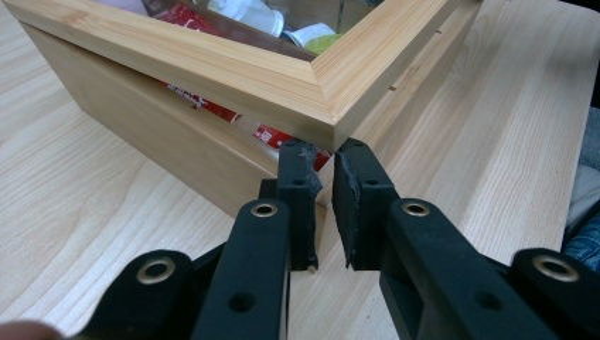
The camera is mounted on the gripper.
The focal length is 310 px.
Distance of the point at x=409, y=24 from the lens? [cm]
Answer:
13.5
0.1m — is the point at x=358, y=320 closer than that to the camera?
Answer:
No
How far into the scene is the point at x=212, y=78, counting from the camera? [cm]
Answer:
10.8
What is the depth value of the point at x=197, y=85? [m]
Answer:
0.119
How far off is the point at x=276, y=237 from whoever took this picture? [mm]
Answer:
64
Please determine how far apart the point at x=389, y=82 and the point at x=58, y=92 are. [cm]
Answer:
27.8
